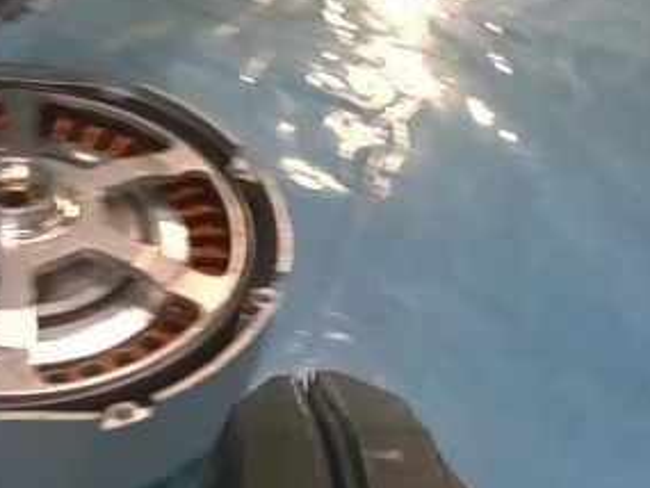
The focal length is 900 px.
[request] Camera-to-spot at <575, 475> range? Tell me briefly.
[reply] Depth: 17.2 cm.
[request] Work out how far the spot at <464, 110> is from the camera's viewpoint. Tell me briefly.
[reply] I'd say 26.0 cm.
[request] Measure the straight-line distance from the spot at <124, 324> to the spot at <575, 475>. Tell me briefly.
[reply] The distance is about 9.0 cm.
